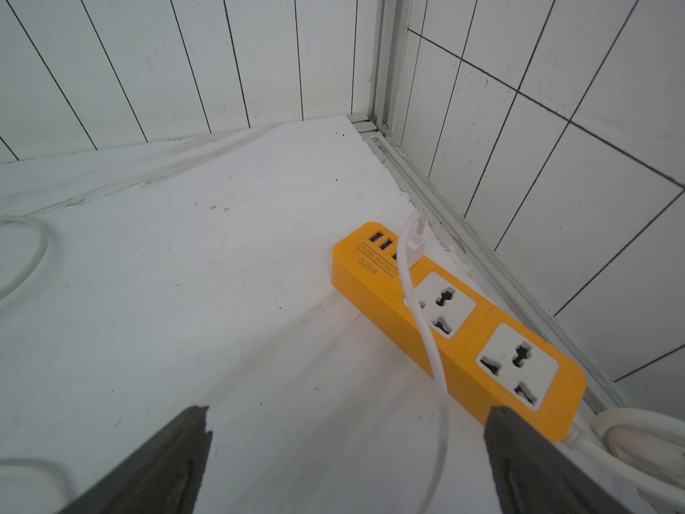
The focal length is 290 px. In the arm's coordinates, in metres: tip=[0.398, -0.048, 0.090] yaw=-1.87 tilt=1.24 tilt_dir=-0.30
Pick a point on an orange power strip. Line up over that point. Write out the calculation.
Orange power strip: at (452, 330)
Spot straight below the gripper: (346, 471)
Error right in the picture ≈ 0.060 m
Error up in the picture ≈ 0.059 m
Picture right, in the arm's axes = (cos(yaw), sin(yaw)) = (cos(-1.87), sin(-1.87)) = (-0.295, -0.956)
Picture up, in the arm's axes = (-sin(yaw), cos(yaw)) = (0.956, -0.295)
Move = error right × picture right + error up × picture up = 0.060 × (-0.295, -0.956) + 0.059 × (0.956, -0.295) = (0.039, -0.075) m
Goal = tip + move = (0.398, -0.048) + (0.039, -0.075) = (0.437, -0.123) m
Distance to move = √(0.039² + (-0.075)²) = 0.085 m
Already lined up (within 0.02 m)? 0.085 ≥ 0.02, so no
